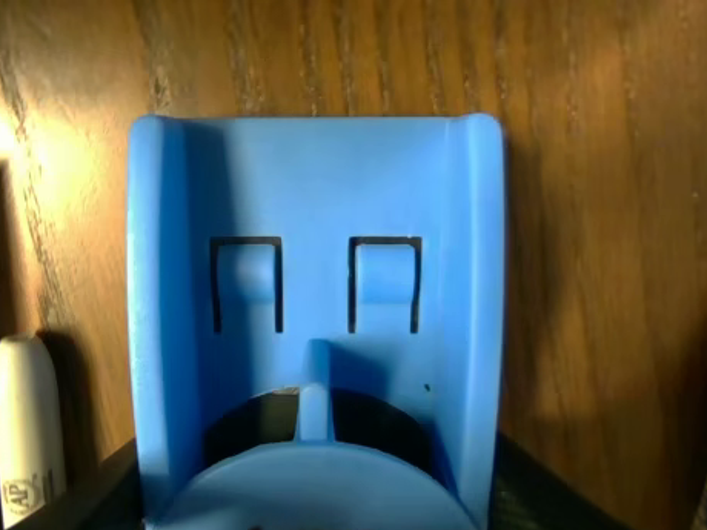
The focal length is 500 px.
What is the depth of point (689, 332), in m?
0.092
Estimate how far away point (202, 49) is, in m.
0.082
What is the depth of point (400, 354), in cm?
8.1
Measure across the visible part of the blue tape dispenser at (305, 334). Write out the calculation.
Real span ≈ 5.1 cm
Endpoints: (129, 334), (501, 334)
Span in pixels = 501 − 129 = 372 px
